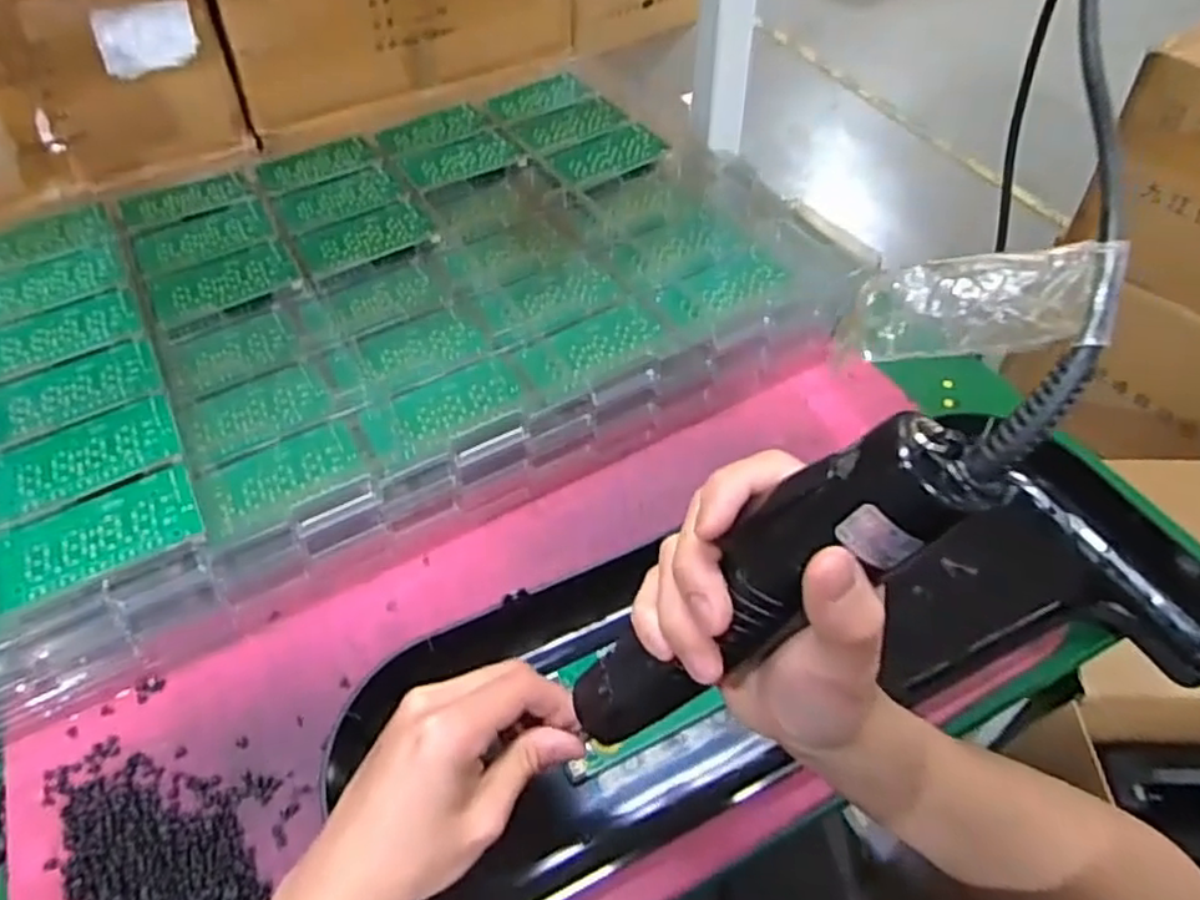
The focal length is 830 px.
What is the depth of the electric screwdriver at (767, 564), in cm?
29.6
